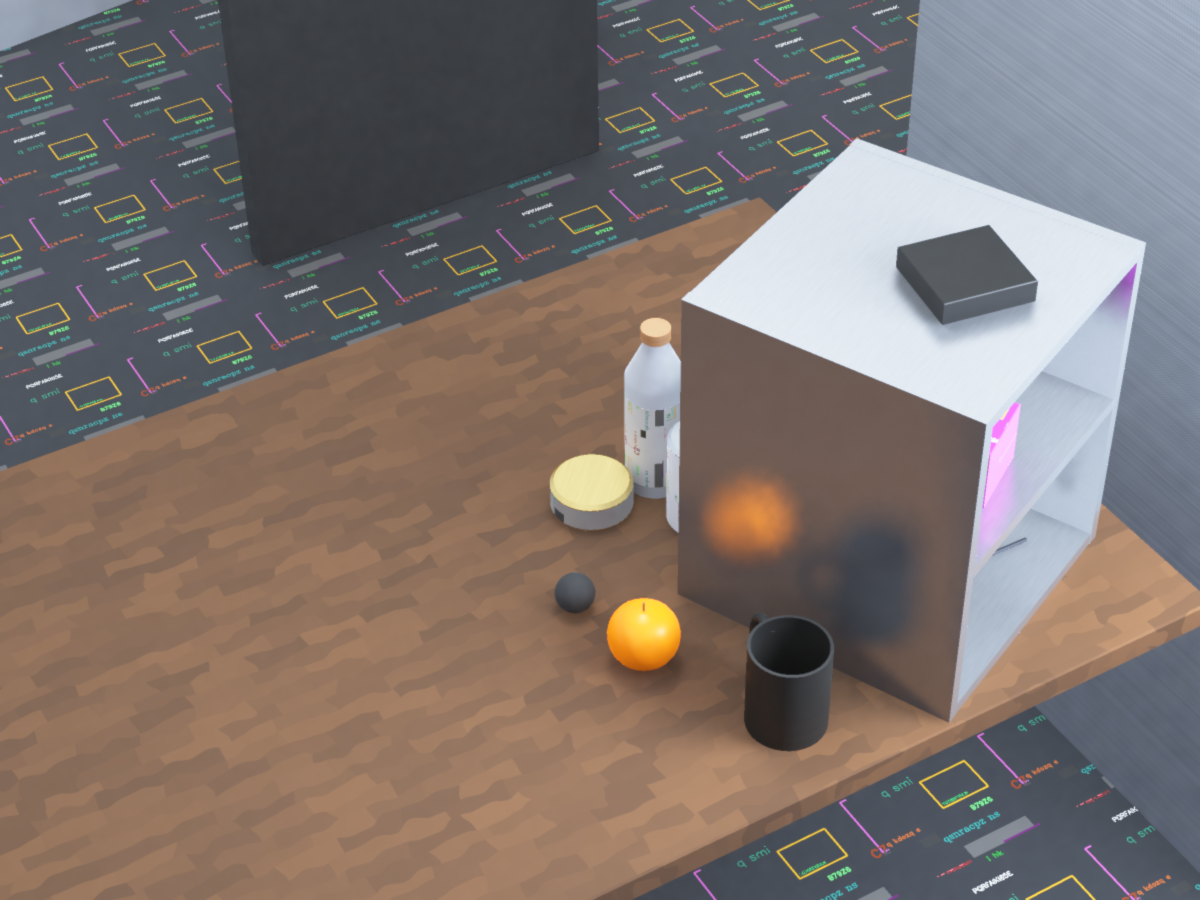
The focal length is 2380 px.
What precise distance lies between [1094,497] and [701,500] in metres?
0.407

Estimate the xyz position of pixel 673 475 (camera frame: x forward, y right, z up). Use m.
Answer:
(2.357, 0.073, -0.025)

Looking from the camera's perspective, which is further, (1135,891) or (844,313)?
(1135,891)

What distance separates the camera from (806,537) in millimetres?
2180

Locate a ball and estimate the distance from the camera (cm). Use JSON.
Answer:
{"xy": [574, 592], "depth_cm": 229.5}

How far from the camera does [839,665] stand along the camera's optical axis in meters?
2.255

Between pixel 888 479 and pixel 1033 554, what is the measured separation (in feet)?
1.128

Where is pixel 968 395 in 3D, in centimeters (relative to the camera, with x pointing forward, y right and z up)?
(199.7, 30.9, 4.6)

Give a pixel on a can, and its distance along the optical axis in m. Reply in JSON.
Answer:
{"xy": [591, 492], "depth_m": 2.402}

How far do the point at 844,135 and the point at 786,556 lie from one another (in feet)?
6.821

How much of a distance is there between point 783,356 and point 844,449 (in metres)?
0.100

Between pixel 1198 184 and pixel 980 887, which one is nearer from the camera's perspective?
pixel 1198 184

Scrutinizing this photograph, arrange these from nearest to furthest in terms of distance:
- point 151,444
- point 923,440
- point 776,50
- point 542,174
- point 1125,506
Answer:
point 923,440 → point 151,444 → point 1125,506 → point 542,174 → point 776,50

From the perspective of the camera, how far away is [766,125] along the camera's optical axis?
13.769 feet

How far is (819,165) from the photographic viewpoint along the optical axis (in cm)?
410.2

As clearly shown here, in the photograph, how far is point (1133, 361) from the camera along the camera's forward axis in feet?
8.821

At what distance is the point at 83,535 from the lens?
7.920ft

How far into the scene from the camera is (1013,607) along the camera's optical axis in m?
2.302

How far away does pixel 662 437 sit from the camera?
2392mm
